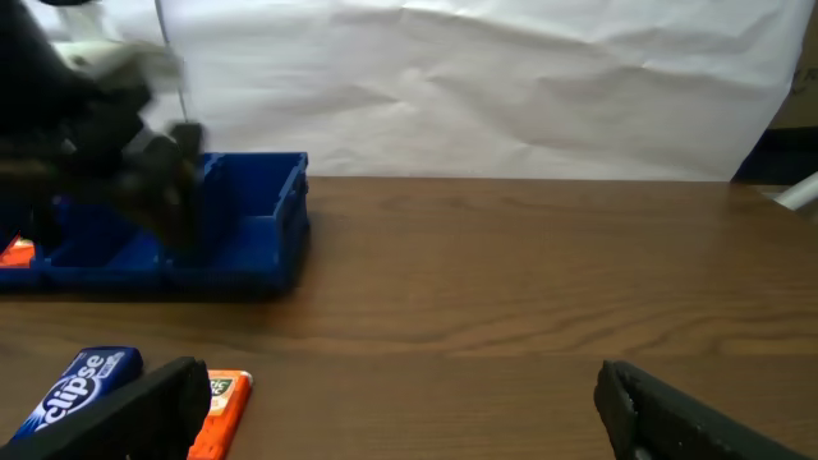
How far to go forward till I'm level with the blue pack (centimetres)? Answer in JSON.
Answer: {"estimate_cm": 12.4}
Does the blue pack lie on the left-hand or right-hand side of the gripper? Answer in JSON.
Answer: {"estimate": "left"}
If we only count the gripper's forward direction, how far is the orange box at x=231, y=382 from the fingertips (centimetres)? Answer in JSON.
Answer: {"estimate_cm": 12.2}
